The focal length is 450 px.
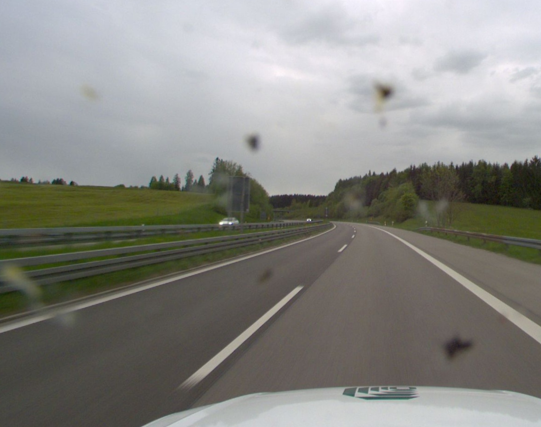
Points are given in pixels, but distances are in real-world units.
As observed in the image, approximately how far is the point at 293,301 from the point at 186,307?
1932mm

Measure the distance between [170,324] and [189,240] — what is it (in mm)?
13518

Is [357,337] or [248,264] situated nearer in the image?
[357,337]

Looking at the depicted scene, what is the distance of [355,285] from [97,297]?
552 cm

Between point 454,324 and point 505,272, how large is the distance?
256 inches

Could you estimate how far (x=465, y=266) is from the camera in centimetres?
1296

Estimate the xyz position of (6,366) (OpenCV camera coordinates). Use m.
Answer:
(-2.78, 1.67, 5.76)

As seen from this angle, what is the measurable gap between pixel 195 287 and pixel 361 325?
5.88 meters

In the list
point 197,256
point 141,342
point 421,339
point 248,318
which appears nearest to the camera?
point 421,339

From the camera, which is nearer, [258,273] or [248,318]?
[248,318]

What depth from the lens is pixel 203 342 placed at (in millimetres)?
6107

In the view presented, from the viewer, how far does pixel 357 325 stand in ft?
20.8

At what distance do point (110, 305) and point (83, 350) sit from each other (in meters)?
3.41

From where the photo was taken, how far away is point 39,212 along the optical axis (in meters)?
74.4

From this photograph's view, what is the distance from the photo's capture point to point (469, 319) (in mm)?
6170

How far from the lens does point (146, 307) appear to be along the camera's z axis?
894 cm

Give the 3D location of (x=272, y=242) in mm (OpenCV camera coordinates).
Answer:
(341, 1760, 27905)

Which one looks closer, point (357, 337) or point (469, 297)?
point (357, 337)

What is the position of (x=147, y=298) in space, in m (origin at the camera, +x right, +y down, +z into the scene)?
(-2.38, 1.73, 10.07)

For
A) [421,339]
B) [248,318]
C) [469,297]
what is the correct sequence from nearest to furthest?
[421,339] < [248,318] < [469,297]

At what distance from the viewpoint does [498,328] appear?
5529mm

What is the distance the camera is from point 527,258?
46.8 feet

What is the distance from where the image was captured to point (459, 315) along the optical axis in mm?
6497
